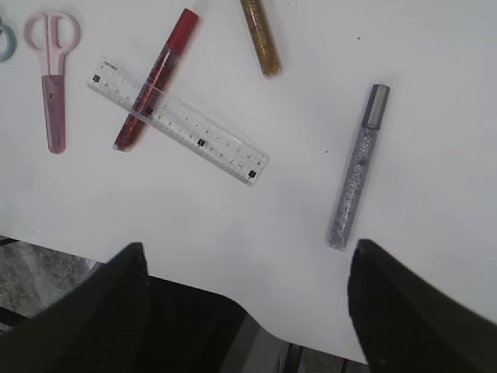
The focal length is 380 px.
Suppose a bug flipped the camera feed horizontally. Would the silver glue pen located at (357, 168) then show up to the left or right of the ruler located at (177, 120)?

left

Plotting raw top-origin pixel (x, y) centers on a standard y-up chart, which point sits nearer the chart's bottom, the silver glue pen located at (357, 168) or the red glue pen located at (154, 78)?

the red glue pen

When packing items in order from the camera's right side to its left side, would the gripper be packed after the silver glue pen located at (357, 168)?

yes

